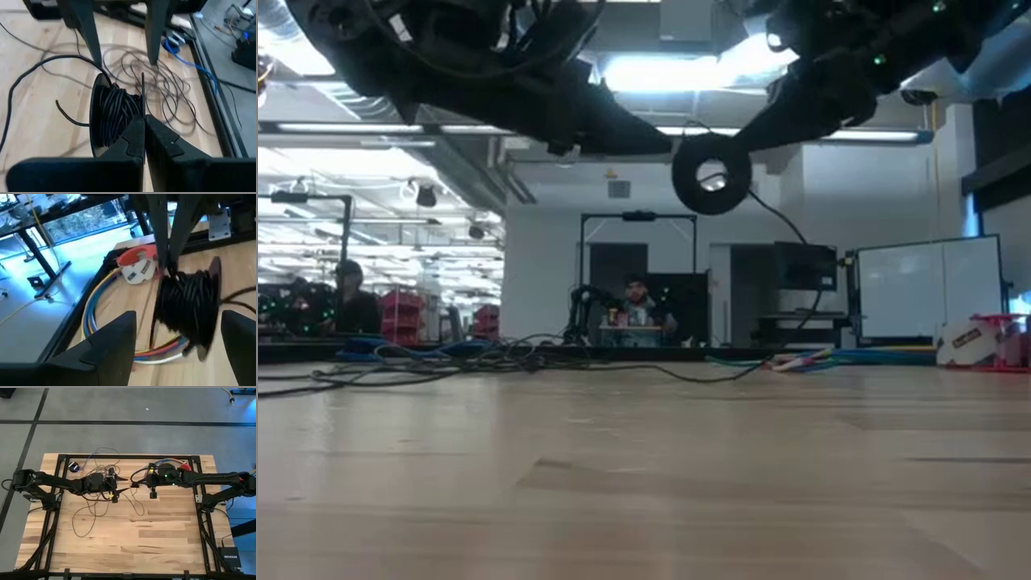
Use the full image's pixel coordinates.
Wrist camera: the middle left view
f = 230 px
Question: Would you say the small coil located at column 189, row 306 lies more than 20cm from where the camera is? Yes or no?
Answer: no

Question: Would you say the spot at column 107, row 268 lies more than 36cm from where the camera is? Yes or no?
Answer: yes

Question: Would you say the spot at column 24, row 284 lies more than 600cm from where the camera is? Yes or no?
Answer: no

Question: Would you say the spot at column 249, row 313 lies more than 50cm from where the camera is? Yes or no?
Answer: no

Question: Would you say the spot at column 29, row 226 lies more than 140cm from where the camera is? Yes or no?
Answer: yes

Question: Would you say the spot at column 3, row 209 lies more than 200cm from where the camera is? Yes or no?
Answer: yes

